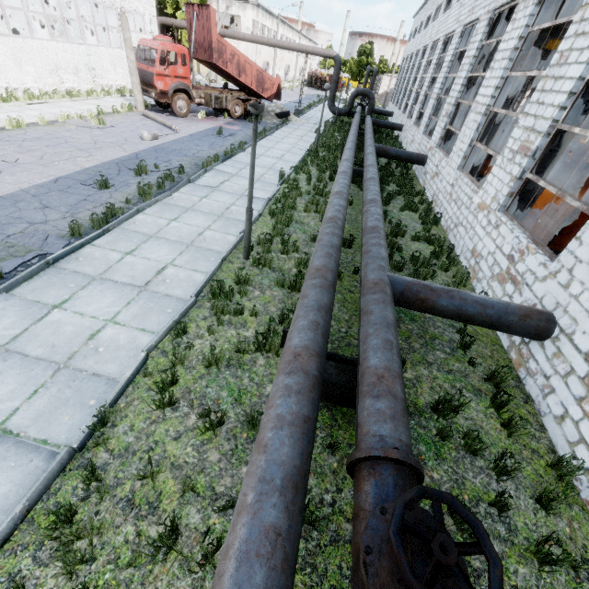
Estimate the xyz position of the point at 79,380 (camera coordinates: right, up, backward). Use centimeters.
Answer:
(-310, -124, -424)

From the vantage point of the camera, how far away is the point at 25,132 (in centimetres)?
1236

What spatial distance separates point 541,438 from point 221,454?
4974mm

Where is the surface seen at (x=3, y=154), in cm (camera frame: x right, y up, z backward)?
(-1007, 485, -1018)

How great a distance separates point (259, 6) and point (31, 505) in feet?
200

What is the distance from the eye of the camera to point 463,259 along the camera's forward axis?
910cm

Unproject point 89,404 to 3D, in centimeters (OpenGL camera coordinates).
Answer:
(-278, -149, -400)

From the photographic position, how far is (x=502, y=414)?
195 inches

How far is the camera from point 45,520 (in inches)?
119

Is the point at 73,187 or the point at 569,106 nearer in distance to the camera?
the point at 569,106

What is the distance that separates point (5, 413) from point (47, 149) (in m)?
11.7

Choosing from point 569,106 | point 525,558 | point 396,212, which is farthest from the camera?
point 396,212

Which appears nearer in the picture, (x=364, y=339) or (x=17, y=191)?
(x=364, y=339)

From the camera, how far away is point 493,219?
7.97m

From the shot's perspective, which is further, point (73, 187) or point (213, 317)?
point (73, 187)

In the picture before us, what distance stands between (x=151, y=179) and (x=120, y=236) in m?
4.19

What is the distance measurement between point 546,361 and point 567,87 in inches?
234

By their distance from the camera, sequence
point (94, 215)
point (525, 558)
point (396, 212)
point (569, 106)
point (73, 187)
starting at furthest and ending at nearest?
point (396, 212), point (73, 187), point (94, 215), point (569, 106), point (525, 558)

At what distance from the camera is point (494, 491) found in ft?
12.9

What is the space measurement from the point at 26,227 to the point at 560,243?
15428 mm

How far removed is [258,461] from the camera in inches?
104

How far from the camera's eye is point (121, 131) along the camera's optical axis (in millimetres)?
14773

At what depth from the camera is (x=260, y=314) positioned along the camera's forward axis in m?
5.93
